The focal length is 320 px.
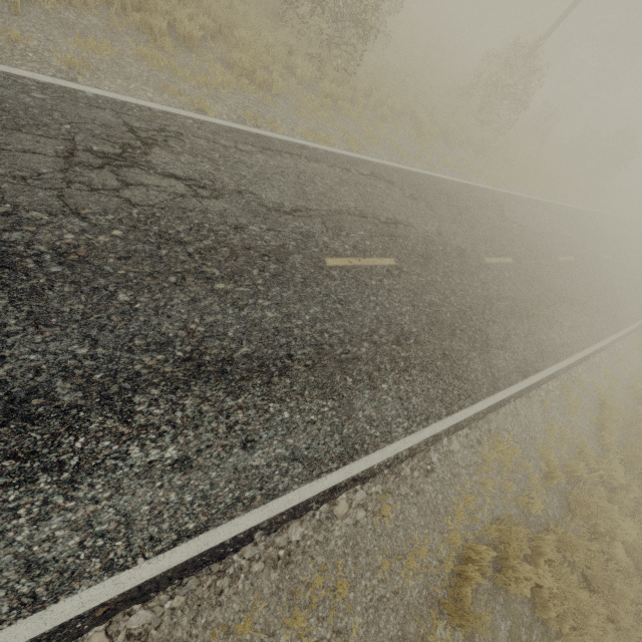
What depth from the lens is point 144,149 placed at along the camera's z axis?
17.9 feet

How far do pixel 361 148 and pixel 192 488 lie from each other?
9.64m

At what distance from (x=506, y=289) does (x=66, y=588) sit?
1095 centimetres

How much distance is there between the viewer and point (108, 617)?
308 centimetres

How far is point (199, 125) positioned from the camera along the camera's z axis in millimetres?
6438

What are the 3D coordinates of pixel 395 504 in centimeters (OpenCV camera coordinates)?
(119, 293, 513)

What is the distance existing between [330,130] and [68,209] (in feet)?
24.0

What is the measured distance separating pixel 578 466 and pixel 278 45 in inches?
537

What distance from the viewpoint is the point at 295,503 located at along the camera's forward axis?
4258 mm

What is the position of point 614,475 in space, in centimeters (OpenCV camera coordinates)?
(731, 386, 800)

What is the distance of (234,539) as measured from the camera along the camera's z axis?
12.4 feet

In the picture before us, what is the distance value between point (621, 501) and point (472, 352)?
17.5 feet

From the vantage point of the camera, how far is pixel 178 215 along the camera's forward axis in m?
5.16

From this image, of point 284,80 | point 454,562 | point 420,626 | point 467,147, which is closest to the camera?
point 420,626

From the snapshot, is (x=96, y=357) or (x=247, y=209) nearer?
(x=96, y=357)

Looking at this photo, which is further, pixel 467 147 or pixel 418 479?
pixel 467 147

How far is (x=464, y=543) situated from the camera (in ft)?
17.6

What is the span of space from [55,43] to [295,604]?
9778 mm

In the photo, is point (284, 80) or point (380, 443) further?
point (284, 80)

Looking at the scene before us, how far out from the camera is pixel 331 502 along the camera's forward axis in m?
4.60

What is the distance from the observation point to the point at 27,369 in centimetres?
341

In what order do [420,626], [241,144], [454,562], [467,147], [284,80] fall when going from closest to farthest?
[420,626], [454,562], [241,144], [284,80], [467,147]

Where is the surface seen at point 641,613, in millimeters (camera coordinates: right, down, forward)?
(6424, 5861, 6434)
